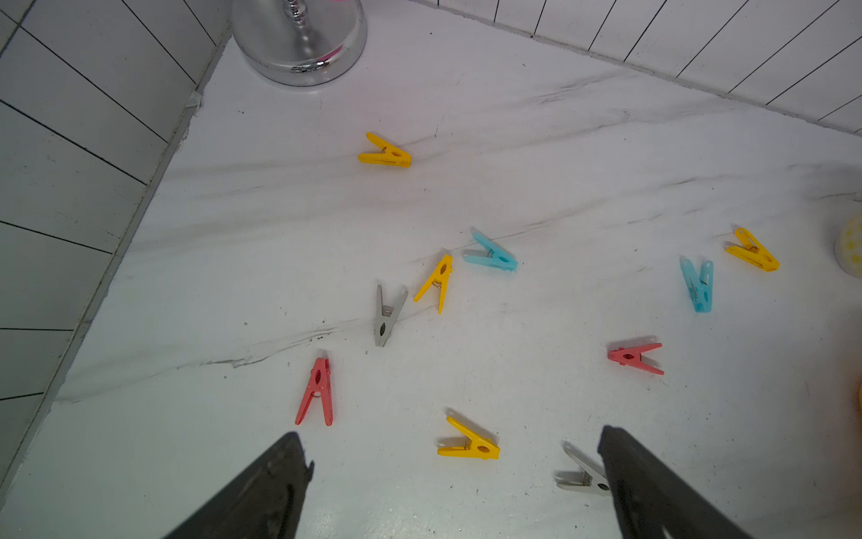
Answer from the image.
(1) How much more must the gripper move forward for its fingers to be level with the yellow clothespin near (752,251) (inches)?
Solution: Still 10 in.
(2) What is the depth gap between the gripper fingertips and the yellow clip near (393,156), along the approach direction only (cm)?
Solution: 28 cm.
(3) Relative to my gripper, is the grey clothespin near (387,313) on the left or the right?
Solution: Left, I think.
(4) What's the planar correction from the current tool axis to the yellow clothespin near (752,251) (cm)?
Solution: It's 36 cm right and 5 cm down in the gripper's frame.
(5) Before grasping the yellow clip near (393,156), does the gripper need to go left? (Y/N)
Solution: Y.
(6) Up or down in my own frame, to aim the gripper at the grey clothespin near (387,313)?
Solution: In gripper coordinates, the vertical direction toward the grey clothespin near (387,313) is down.
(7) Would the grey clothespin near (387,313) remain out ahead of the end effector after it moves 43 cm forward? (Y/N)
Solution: N.
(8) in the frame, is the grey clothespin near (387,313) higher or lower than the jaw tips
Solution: The grey clothespin near (387,313) is higher in the frame.
